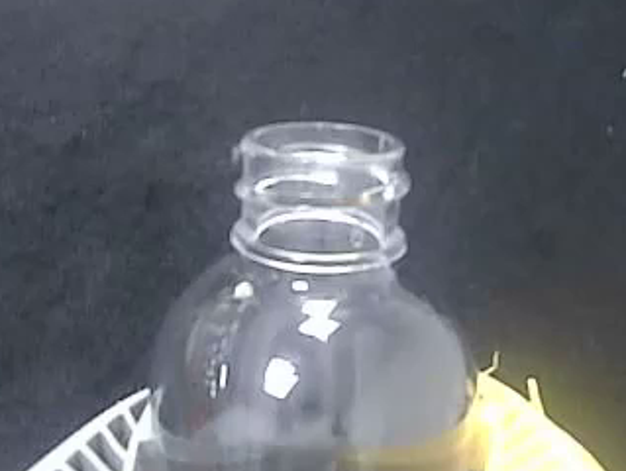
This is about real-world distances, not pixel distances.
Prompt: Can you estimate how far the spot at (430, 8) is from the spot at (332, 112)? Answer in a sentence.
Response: That's roughly 84 mm.

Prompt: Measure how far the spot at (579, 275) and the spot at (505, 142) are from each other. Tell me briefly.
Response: Just about 64 mm.

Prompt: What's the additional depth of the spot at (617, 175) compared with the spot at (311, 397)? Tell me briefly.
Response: Close to 241 mm.

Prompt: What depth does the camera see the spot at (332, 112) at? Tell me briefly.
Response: Looks like 338 mm.

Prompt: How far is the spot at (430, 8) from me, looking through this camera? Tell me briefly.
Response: Estimated at 389 mm.

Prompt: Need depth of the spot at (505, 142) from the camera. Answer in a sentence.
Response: I'd say 345 mm.

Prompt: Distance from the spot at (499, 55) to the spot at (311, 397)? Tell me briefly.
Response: Roughly 301 mm.

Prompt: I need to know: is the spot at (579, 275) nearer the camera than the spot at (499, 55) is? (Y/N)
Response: Y

